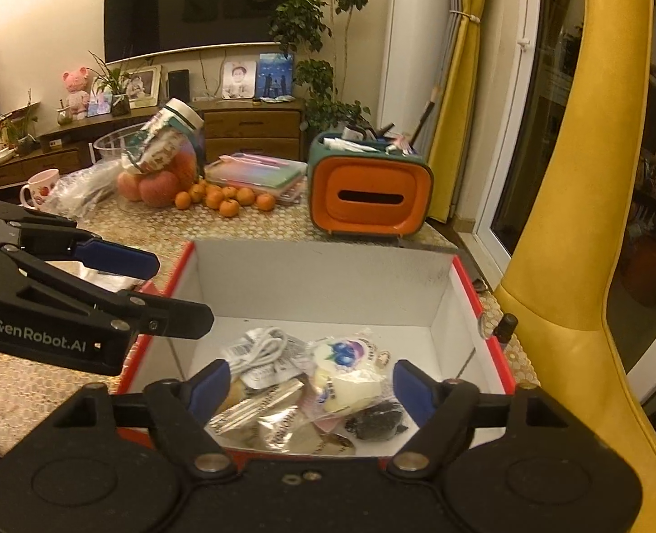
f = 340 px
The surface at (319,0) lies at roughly 1333 millimeters from the camera.
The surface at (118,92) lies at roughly 1562 millimeters from the camera.
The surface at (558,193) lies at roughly 379 millimeters from the camera.
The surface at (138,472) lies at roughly 44 millimeters from the camera.
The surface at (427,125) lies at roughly 1460 millimeters from the camera.
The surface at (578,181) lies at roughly 347 millimeters from the camera.
